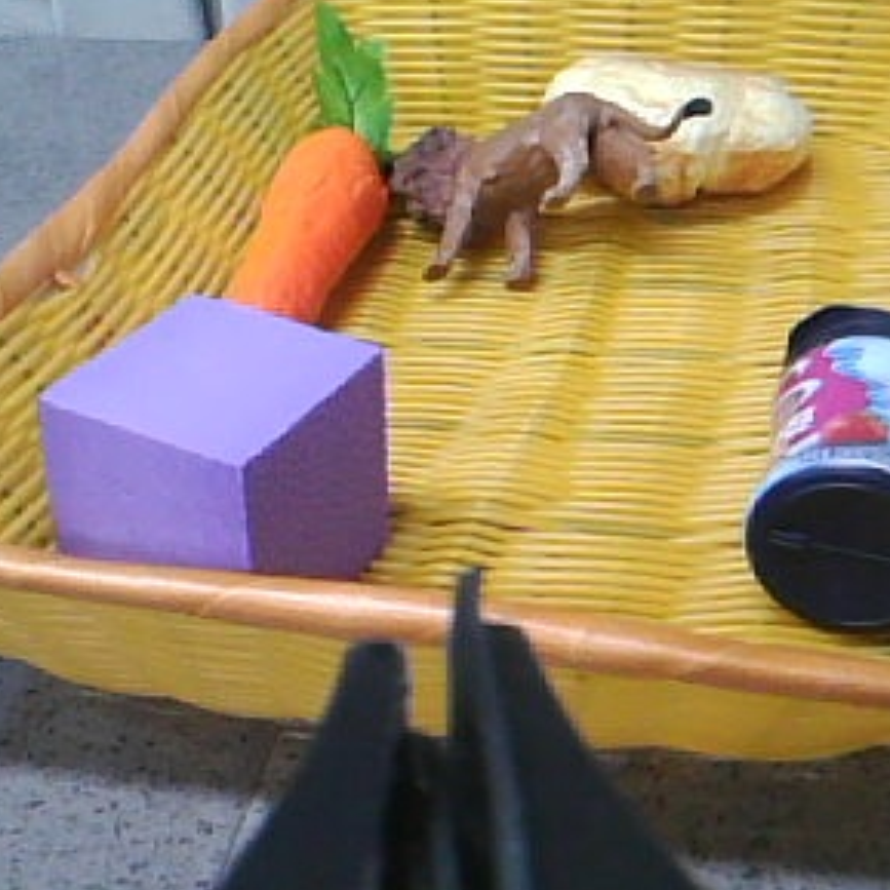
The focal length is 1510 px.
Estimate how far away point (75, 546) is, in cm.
36.3
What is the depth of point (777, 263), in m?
0.521
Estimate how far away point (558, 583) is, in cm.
38.0
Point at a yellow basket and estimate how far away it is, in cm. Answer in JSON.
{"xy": [583, 420], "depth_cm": 44.9}
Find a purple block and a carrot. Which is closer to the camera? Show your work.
Purple block: pixel (220, 441), depth ~ 33.4 cm
Carrot: pixel (321, 210), depth ~ 50.3 cm
Comparison: 33.4 < 50.3
Answer: purple block
